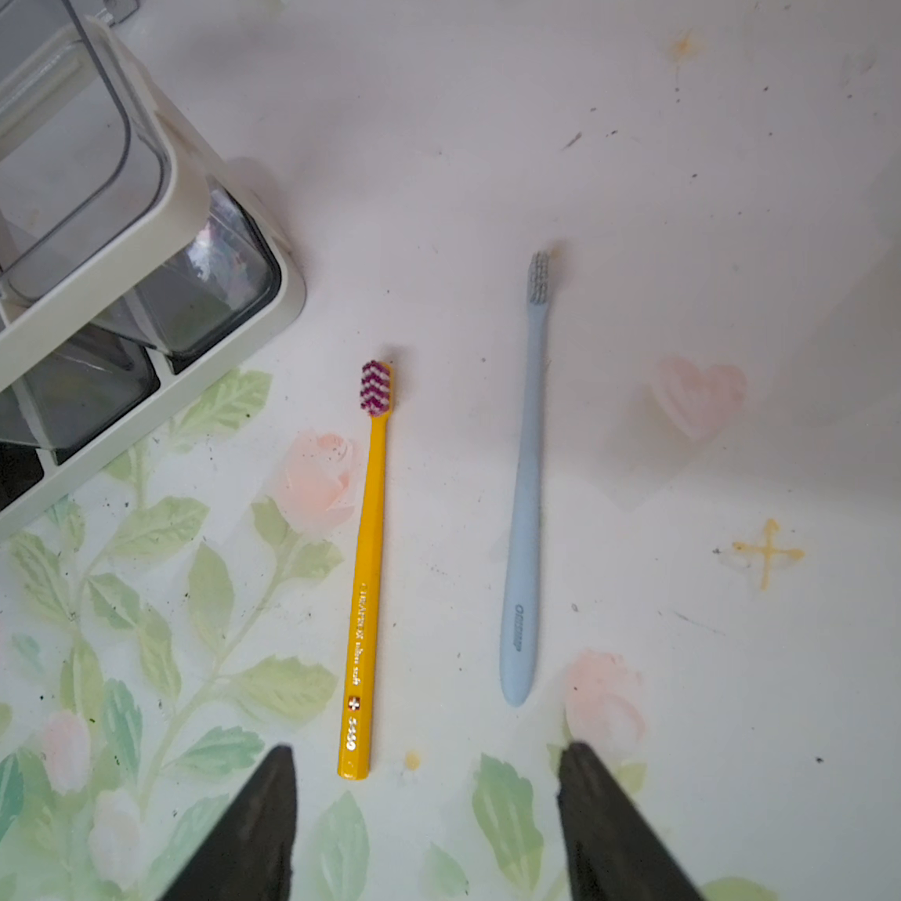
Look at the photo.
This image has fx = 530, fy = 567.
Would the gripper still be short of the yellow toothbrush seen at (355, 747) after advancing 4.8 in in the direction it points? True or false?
False.
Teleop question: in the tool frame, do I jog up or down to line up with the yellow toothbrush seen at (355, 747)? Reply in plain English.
It's down.
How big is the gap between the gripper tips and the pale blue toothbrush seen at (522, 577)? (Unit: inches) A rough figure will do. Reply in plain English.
It measures 6 in.
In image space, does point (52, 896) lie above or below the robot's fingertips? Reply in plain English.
Point (52, 896) appears below the robot's fingertips in the image.
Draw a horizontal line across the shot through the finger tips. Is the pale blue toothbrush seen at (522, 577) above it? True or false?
True.
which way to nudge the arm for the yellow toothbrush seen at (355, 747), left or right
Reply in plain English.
The yellow toothbrush seen at (355, 747)? left.
